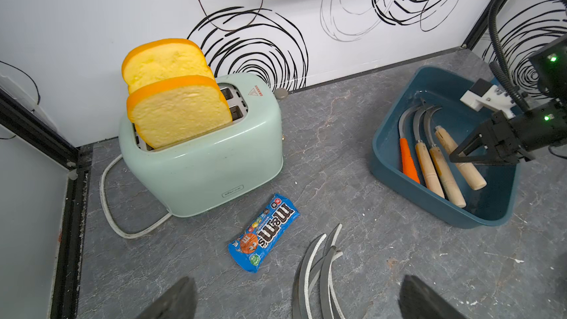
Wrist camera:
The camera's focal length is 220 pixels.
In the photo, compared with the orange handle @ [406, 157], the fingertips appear lower.
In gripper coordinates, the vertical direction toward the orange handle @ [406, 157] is down.
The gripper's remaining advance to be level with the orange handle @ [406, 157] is 36.0 centimeters.
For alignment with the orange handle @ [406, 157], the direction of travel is right.
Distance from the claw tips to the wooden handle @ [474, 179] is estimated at 44.1 centimeters.
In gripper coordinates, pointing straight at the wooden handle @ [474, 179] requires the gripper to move down.
